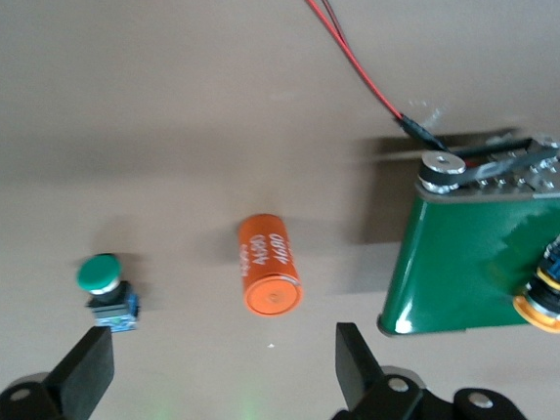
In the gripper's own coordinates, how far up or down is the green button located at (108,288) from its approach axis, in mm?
It's 40 millimeters down in the gripper's frame.
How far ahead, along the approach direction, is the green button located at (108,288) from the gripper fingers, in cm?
About 16.7 centimeters, forward only.
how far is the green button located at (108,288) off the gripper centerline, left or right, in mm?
It's 115 millimeters to the left.
